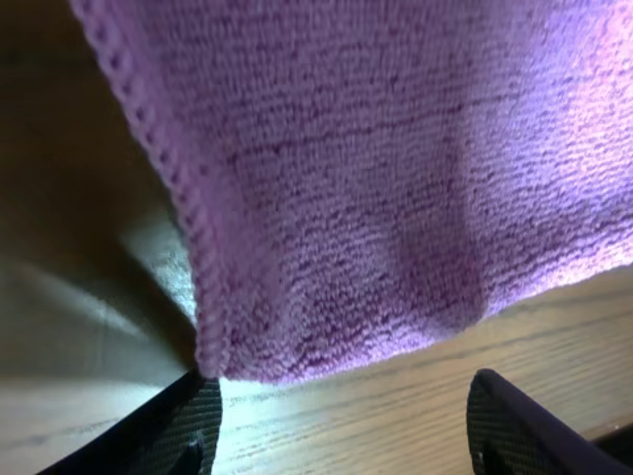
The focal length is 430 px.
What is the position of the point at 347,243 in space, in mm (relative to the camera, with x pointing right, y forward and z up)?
(6, 86, -1)

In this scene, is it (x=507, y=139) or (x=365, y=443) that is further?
(x=365, y=443)

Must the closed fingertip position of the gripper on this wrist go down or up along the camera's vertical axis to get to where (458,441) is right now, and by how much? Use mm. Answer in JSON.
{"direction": "down", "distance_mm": 46}

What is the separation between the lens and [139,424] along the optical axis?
68mm

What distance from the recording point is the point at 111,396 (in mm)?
93

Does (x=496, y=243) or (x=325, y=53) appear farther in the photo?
(x=496, y=243)

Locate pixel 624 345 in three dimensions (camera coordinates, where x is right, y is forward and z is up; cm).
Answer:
(12.5, 16.6, -4.4)

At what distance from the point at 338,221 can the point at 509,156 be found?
4.1cm

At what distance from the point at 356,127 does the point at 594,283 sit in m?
0.11

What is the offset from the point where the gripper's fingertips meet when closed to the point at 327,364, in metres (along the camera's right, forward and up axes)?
(-0.002, 0.001, 0.005)

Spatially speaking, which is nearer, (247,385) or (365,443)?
(247,385)

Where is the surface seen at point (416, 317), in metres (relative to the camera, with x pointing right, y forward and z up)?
(0.024, 0.100, -0.019)

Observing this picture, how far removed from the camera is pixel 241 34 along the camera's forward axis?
0.207 feet

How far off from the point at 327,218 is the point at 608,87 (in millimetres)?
68

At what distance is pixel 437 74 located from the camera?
7.5 cm

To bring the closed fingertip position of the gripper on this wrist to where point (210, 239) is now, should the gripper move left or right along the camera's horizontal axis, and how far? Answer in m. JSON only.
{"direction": "left", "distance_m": 0.022}

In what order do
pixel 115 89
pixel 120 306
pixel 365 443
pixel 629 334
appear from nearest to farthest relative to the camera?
pixel 115 89 < pixel 120 306 < pixel 365 443 < pixel 629 334

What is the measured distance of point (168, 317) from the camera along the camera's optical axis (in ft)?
0.28

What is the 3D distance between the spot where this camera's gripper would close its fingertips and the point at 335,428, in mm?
41

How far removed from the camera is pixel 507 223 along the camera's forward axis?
0.10m

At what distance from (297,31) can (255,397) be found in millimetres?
85

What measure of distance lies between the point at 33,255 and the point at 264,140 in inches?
1.65

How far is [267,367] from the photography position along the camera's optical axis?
9.2 cm

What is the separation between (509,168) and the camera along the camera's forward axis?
9.2 cm

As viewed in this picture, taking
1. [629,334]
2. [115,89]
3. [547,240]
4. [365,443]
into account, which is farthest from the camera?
[629,334]

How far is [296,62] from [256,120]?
0.01m

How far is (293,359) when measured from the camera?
0.09 m
